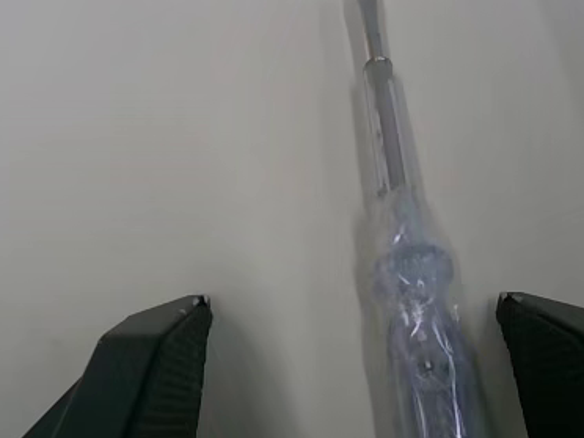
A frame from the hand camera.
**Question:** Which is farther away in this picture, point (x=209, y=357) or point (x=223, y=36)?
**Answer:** point (x=223, y=36)

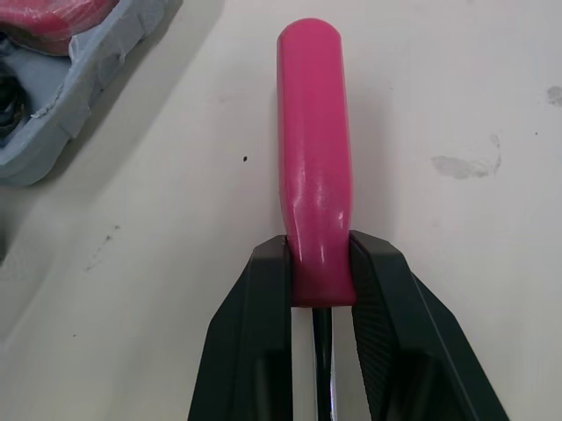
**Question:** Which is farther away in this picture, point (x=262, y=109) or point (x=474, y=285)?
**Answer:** point (x=262, y=109)

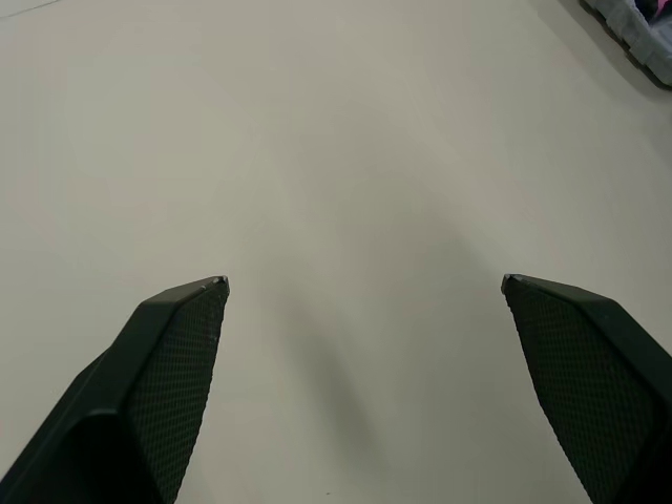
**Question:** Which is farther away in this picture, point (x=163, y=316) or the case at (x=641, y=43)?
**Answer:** the case at (x=641, y=43)

